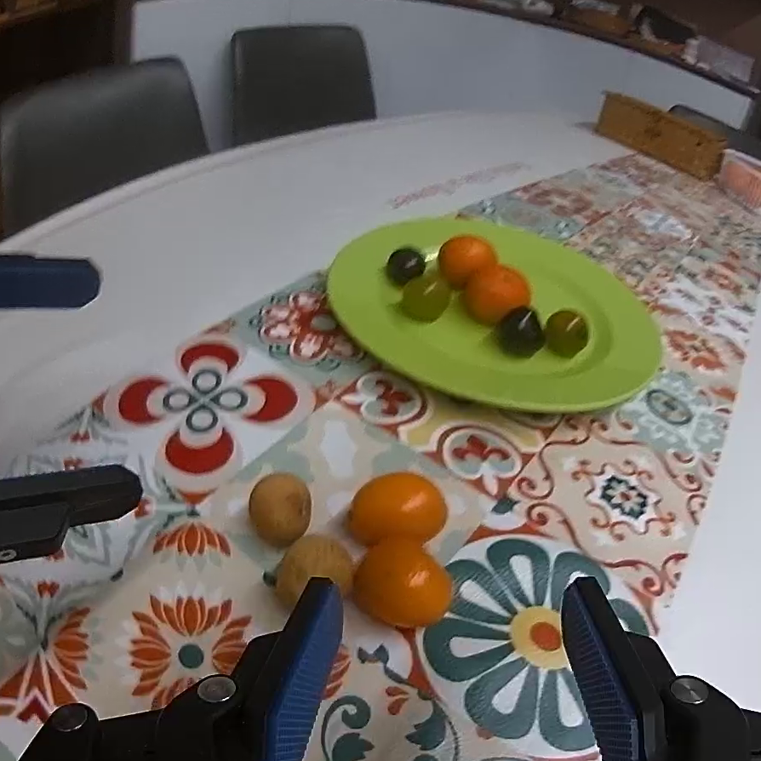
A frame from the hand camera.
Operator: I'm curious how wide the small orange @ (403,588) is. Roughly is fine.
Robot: 35 millimetres
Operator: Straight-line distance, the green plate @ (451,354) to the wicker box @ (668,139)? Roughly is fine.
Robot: 867 millimetres
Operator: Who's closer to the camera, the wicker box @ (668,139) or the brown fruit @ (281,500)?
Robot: the brown fruit
